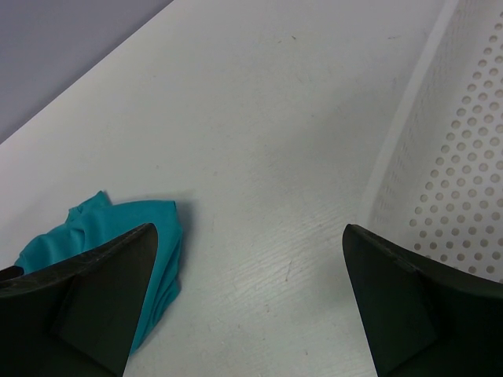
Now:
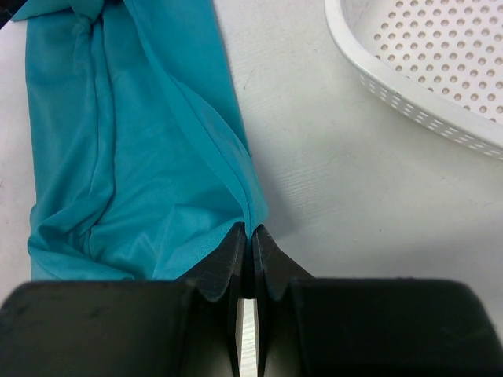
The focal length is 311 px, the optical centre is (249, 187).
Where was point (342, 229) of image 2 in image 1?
out of view
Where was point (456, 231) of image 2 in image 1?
out of view
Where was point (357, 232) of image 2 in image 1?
out of view
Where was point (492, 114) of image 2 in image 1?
out of view
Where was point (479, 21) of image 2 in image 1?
out of view
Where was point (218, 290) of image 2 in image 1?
on the gripper
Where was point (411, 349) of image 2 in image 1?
on the gripper
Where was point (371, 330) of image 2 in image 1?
on the gripper
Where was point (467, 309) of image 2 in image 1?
on the gripper
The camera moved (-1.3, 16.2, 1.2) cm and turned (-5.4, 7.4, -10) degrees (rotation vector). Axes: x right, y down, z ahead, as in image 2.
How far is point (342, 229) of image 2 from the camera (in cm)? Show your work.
Same point in image 1: out of view, so can't triangulate
Depth by eye ~ 26.3 cm
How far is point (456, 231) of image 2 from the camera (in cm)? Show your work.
Same point in image 1: out of view, so can't triangulate
Depth by eye ~ 24.3 cm
